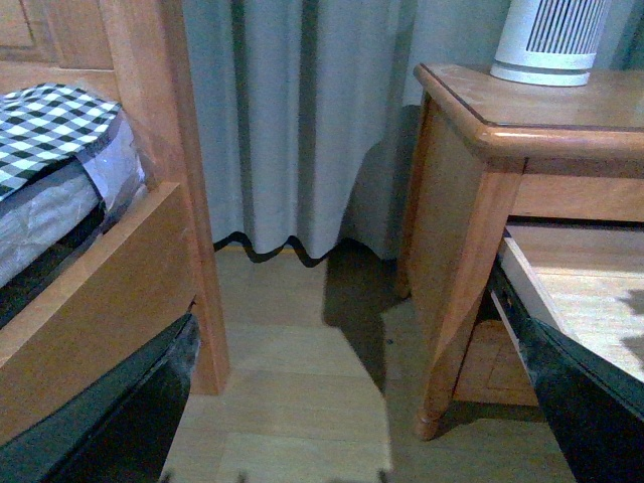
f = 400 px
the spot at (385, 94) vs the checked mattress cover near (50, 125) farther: the spot at (385, 94)
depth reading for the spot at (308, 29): 74.9 cm
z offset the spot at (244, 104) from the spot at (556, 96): 36.4 cm
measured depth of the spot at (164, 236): 44.0 cm
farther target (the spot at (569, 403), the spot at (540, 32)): the spot at (540, 32)
